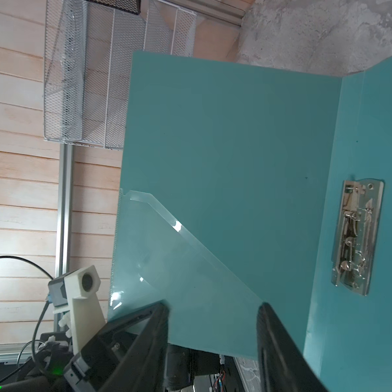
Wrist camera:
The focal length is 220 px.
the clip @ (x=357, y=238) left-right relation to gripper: right
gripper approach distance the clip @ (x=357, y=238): 10.3 cm
